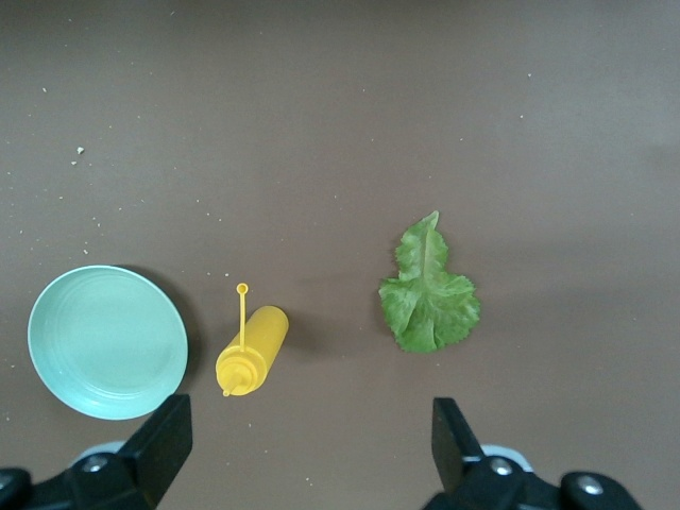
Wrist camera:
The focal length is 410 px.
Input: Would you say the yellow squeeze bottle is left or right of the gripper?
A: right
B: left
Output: B
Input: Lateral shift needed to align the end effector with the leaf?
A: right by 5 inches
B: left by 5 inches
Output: A
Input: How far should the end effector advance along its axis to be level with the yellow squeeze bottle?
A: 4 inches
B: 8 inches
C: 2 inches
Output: B
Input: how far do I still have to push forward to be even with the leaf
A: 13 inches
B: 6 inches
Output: A
